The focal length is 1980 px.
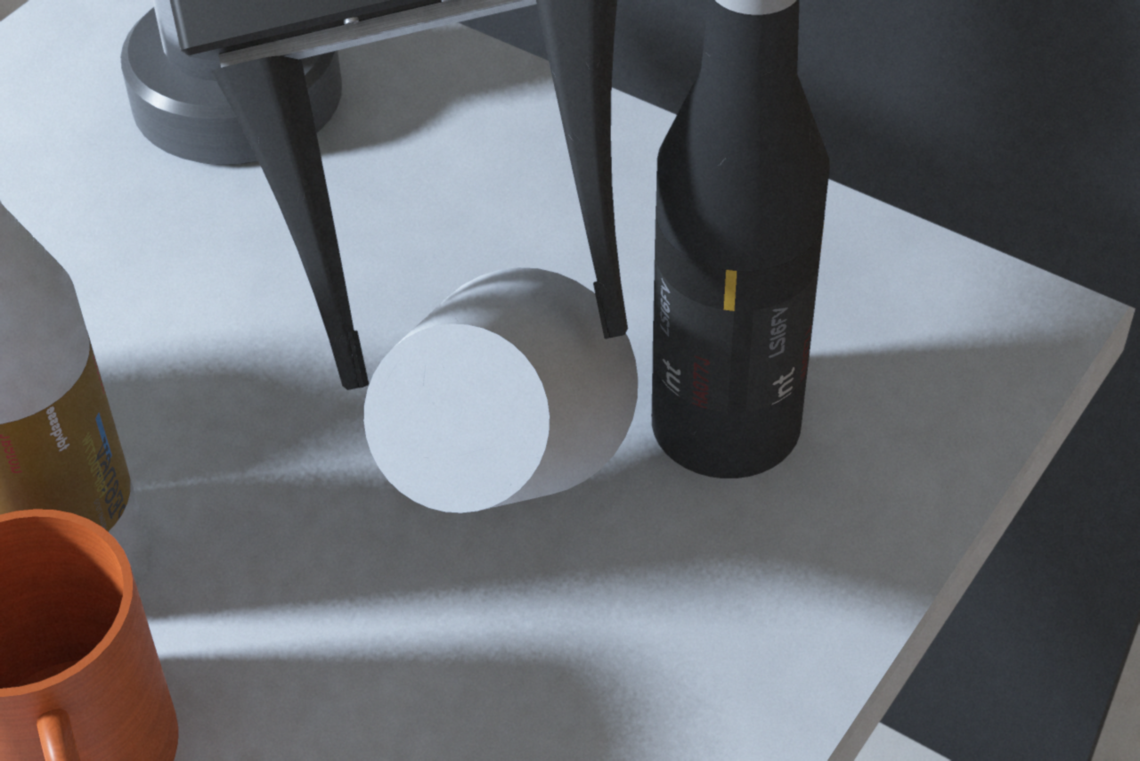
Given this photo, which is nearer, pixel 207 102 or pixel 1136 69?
pixel 207 102

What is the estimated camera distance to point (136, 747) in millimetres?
660

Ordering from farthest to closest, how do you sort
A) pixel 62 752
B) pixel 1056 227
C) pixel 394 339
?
pixel 1056 227 → pixel 394 339 → pixel 62 752

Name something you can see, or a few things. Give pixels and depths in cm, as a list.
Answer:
- cup (501,394): 62.3 cm

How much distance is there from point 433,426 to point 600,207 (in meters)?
0.095

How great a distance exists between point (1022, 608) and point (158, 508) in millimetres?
763

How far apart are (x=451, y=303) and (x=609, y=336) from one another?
55 millimetres

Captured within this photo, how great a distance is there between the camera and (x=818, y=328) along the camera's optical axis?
2.701 feet

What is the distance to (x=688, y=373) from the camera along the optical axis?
28.87 inches

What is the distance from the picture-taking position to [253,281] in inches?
33.34

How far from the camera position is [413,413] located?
628 millimetres

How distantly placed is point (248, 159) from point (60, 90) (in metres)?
0.111

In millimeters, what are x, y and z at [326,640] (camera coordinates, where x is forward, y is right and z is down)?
(725, -89, 95)

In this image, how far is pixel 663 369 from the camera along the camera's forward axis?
2.449 ft

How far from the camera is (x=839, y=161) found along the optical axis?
1181mm

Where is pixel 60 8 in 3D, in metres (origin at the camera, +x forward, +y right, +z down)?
(0.973, -0.251, -0.183)

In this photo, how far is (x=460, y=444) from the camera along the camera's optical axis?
2.056 feet

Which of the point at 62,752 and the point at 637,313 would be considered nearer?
the point at 62,752
